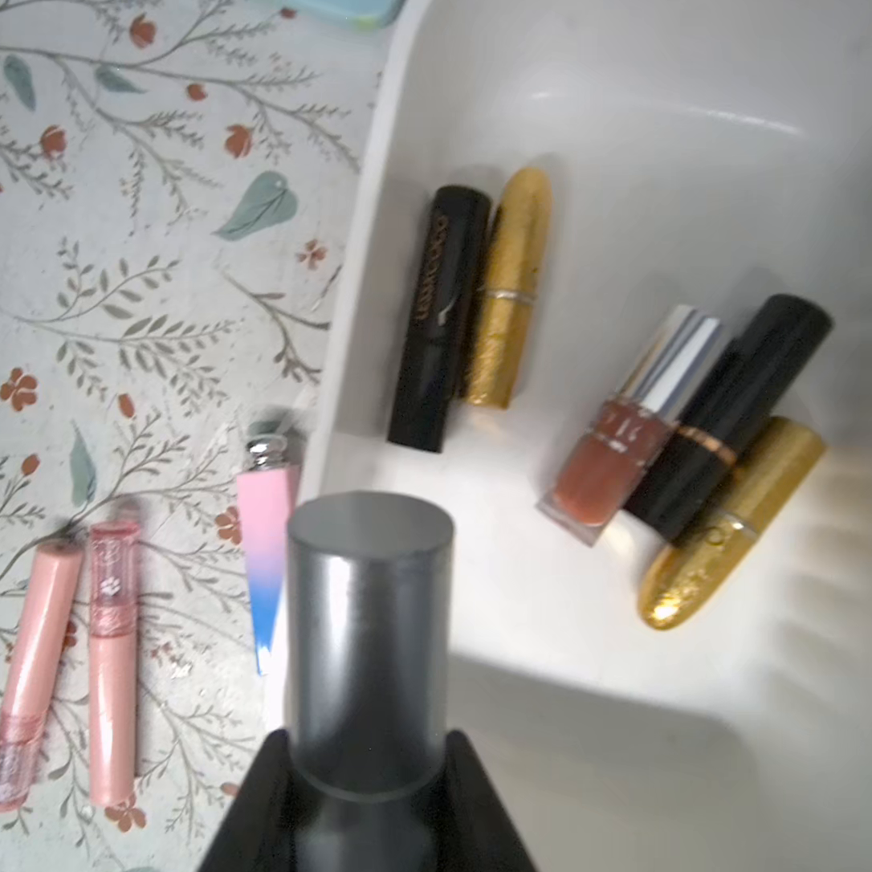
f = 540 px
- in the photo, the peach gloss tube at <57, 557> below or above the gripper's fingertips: above
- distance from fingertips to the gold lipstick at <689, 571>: 13.2cm
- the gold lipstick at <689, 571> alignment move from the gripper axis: 10.2cm to the right and 2.3cm down
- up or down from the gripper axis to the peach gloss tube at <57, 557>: down
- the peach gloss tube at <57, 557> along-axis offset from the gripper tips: 10.9cm
